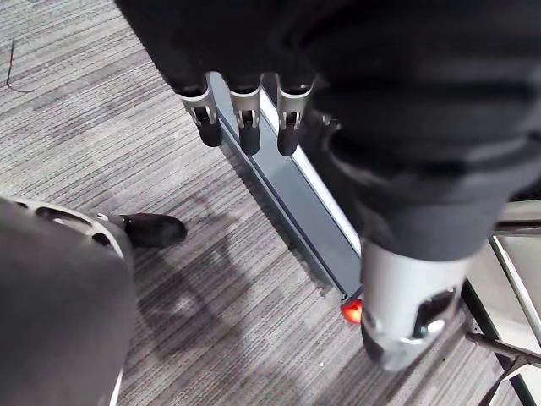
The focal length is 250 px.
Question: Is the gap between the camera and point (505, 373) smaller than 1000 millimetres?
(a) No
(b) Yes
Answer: b

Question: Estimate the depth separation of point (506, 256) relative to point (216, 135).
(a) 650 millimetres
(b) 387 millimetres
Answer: b

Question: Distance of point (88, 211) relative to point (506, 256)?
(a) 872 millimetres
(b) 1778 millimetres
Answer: a

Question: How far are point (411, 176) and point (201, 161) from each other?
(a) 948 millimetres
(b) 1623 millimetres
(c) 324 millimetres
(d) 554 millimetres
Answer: d

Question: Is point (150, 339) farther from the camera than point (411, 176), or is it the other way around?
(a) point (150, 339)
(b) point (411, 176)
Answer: a

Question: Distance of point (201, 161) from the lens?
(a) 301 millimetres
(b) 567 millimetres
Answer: b

